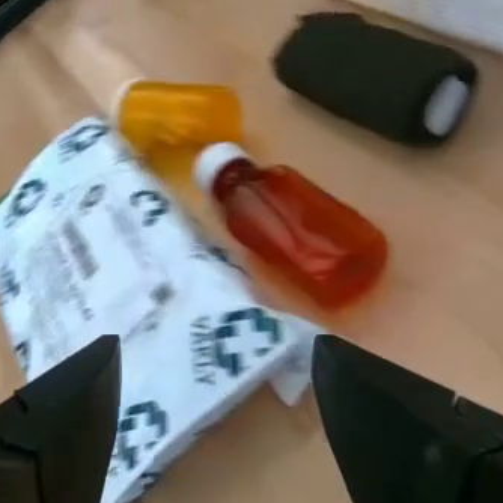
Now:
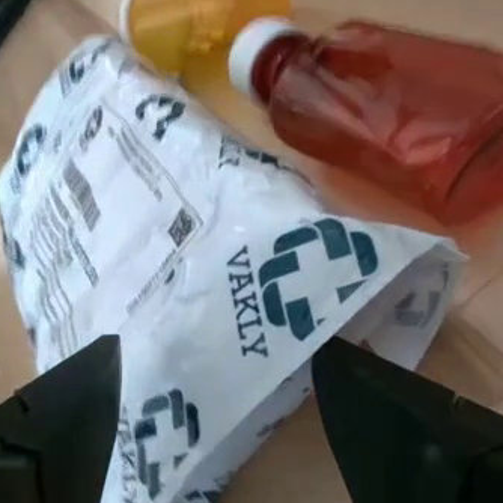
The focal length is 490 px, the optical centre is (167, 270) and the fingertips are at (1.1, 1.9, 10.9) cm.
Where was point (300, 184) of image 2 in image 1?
[242, 278]
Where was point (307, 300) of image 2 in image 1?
[240, 354]
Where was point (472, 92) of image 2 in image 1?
[347, 232]
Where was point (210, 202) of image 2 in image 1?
[183, 281]
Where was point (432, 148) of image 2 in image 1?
[322, 263]
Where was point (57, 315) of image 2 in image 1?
[54, 338]
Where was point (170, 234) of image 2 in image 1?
[152, 296]
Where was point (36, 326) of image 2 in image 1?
[28, 343]
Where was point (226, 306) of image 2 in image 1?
[188, 351]
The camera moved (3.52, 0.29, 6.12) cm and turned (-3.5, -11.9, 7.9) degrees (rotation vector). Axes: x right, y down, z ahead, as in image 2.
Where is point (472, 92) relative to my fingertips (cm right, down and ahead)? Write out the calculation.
Same point in image 1: (347, 232)
Lens distortion: small
Corrected for the turn = (347, 232) rotated by (3.5, 11.9, -7.9) degrees = (466, 161)
Shift in y = 161 - 92 = 69 px
Pixels from centre = 161 - 270 = -109 px
Depth = (focal length * move down - pixels from centre * move ahead) / shift = (490 * 0.29 - (-109) * 6.12) / 69 = (142.1 - (-667.08)) / 69 = 809.18 / 69 = 11.7 cm
Right of the camera = (x - centre x) * depth / focal length = (472 - 167) * 11.7 / 490 = 7.3 cm
Down from the camera = (y - centre y) * depth / focal length = (92 - 270) * 11.7 / 490 = -4.3 cm
Offset = (right, down, depth) - fingertips = (7.3, -4.3, 11.7) - (1.1, 1.9, 10.9) = (6.2, -6.2, 0.8) cm
Between the fingers? no
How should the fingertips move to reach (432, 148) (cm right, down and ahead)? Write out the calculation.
Same point in image 1: (322, 263)
Lens distortion: small
Corrected for the turn = (322, 263) rotated by (3.5, 11.9, -7.9) degrees = (439, 200)
Shift in y = 200 - 148 = 52 px
Pixels from centre = 200 - 270 = -70 px
Depth = (focal length * move down - pixels from centre * move ahead) / shift = (490 * 0.29 - (-70) * 6.12) / 52 = (142.1 - (-428.4)) / 52 = 570.5 / 52 = 11.0 cm
Right of the camera = (x - centre x) * depth / focal length = (432 - 167) * 11.0 / 490 = 5.9 cm
Down from the camera = (y - centre y) * depth / focal length = (148 - 270) * 11.0 / 490 = -2.7 cm
Offset = (right, down, depth) - fingertips = (5.9, -2.7, 11.0) - (1.1, 1.9, 10.9) = (4.8, -4.6, 0.1) cm
Between the fingers? no
